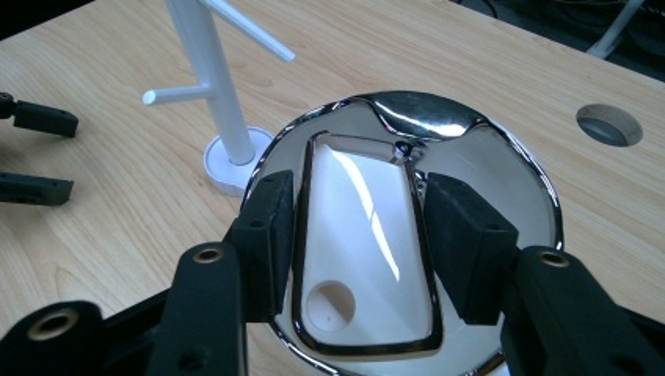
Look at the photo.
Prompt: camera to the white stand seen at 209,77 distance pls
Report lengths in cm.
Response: I'd say 19.3 centimeters.

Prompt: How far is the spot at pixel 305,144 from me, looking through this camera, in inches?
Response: 6.3 inches or so.

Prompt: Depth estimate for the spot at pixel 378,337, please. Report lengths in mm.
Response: Somewhere near 86 millimeters.

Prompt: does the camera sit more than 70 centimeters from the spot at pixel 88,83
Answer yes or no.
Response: No

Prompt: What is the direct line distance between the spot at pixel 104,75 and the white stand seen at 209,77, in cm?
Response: Roughly 22.8 centimeters.

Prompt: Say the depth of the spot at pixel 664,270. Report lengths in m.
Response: It's 0.215 meters away.

